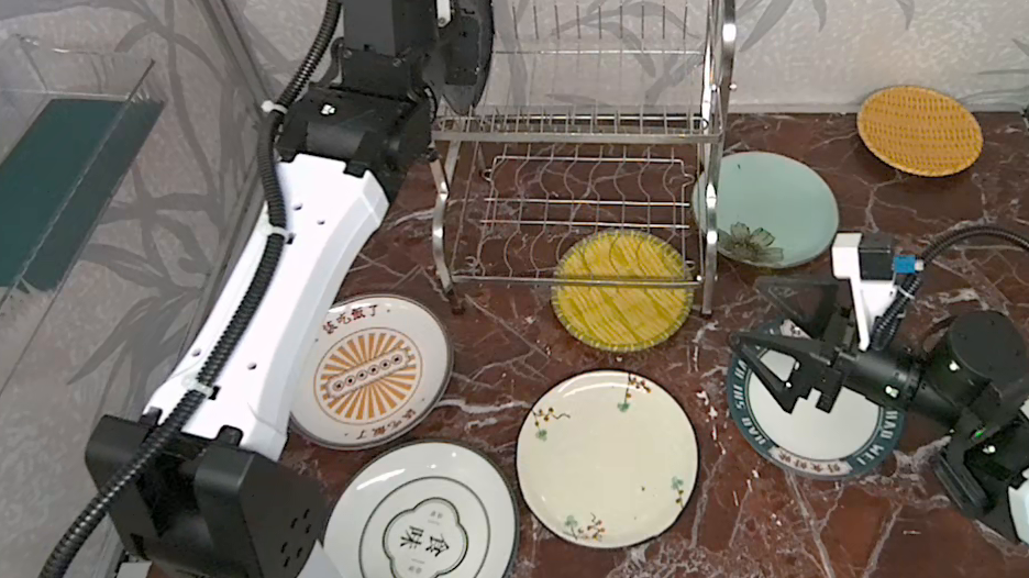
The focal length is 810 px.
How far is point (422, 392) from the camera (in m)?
0.95
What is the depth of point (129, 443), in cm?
43.0
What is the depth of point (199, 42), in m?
1.11
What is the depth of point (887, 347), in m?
0.68
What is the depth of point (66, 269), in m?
0.67
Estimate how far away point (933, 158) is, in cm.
118.1
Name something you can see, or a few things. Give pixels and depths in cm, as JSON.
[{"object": "orange woven plate", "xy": [922, 134], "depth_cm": 121.3}]
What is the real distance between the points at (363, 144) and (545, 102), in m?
0.77
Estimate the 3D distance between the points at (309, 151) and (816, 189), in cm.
77.6
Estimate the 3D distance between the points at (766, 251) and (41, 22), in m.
0.86
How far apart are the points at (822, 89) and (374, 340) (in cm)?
76.2
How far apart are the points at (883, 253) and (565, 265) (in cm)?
49.5
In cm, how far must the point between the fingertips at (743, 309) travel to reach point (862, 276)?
11.8
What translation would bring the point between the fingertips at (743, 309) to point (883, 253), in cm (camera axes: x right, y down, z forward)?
9.9, -5.8, -8.4
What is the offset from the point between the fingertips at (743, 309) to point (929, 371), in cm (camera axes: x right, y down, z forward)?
13.5, 3.7, -8.7
